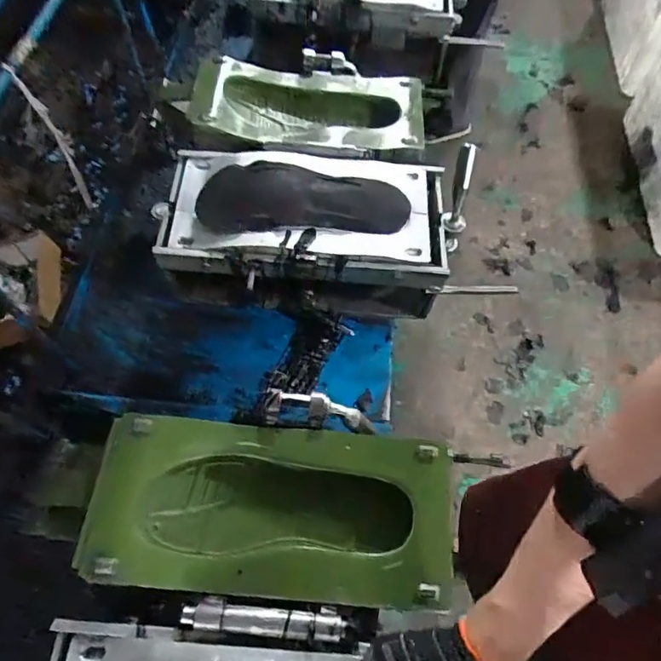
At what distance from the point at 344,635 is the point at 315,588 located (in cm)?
4.8

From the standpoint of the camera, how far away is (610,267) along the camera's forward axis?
192.6cm

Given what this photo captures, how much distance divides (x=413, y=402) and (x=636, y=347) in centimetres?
76.8

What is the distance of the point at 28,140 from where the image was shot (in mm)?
763

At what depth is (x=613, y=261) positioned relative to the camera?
6.293ft

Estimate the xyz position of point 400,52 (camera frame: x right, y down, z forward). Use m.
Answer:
(0.175, -0.692, 1.286)

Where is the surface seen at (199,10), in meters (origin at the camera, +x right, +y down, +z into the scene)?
(-0.346, -0.846, 1.366)

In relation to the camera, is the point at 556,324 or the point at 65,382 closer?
the point at 65,382

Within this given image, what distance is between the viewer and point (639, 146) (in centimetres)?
202.8

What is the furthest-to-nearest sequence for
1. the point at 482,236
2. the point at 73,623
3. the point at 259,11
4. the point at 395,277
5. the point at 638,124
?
1. the point at 638,124
2. the point at 482,236
3. the point at 259,11
4. the point at 395,277
5. the point at 73,623

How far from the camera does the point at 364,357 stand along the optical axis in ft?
2.669

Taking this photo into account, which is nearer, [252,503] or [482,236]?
[252,503]

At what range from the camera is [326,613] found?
49.1 centimetres

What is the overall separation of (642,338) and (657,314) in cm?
16.7

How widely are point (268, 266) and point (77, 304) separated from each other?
348mm

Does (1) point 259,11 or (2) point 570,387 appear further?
(2) point 570,387

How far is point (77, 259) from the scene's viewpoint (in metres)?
0.865

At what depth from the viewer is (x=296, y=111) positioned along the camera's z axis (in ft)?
2.968

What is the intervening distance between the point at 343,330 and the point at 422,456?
293 mm

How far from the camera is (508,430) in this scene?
156.6 centimetres

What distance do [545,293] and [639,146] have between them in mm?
772

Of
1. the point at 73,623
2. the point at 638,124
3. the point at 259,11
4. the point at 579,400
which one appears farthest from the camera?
the point at 638,124

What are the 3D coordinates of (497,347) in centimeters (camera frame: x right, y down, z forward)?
(55.0, 5.5, 169.6)
